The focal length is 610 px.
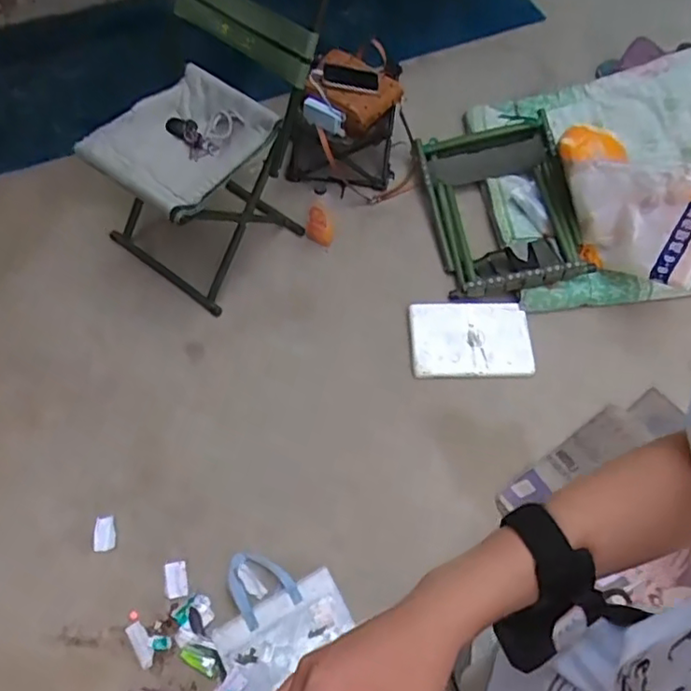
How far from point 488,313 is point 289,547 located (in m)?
0.729

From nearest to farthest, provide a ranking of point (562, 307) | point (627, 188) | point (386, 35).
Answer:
point (627, 188) < point (562, 307) < point (386, 35)

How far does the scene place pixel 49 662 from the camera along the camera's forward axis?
1.146 metres

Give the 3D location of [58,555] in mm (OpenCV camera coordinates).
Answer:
(-576, 420, 1230)

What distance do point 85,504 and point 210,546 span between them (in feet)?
0.900

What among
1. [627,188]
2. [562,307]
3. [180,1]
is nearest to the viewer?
[180,1]

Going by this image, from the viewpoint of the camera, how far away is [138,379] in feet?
4.410

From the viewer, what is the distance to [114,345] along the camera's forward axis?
1.360 m

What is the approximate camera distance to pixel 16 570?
120.3cm

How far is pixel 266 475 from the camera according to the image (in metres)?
1.333

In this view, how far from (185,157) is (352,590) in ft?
3.211

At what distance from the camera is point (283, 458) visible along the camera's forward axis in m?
1.359

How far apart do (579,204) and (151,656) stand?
1.340 m

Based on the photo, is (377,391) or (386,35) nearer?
(377,391)

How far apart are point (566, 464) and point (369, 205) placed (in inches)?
31.62

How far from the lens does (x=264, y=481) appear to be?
1327 millimetres

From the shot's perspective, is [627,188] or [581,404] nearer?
[627,188]

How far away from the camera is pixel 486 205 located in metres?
1.629

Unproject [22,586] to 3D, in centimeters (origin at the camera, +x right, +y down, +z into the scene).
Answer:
(-62.7, 46.9, 119.1)

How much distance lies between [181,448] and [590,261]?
3.504 feet

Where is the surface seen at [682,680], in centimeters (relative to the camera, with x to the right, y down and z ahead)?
(14.0, 13.9, 25.5)

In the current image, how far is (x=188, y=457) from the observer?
130.0cm

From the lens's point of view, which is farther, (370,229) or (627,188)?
(370,229)
